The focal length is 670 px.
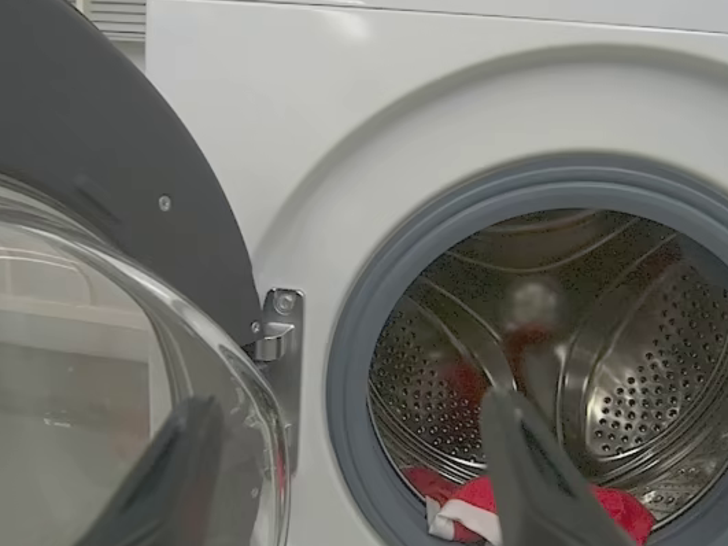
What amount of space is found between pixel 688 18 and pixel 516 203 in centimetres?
14.0

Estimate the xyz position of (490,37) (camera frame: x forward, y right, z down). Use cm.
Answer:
(41.3, 7.5, -13.9)

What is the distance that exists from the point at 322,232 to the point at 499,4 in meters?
0.177

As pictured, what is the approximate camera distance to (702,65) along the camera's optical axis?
1.297ft

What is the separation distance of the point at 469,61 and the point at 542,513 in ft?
1.237

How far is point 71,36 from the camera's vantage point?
0.272 m

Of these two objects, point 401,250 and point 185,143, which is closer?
point 185,143

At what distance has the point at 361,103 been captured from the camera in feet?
1.409

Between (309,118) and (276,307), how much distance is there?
0.129 m

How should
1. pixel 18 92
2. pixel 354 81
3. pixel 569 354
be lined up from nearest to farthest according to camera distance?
pixel 18 92 < pixel 354 81 < pixel 569 354

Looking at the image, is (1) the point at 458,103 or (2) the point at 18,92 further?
(1) the point at 458,103

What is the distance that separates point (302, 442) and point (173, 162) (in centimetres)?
23.9

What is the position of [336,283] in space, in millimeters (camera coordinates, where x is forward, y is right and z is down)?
(466, -19, 8)

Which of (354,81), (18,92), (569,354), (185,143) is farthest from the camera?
(569,354)

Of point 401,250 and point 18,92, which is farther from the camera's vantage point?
point 401,250

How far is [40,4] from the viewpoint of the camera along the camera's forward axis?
257 mm

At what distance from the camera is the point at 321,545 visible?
498mm

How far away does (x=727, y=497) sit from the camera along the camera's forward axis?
0.460 meters

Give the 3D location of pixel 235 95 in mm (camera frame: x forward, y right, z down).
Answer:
(443, -82, -112)

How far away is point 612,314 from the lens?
2.530 feet

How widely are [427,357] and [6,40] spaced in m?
0.661

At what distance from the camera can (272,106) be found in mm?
440

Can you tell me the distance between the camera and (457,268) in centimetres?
81.2
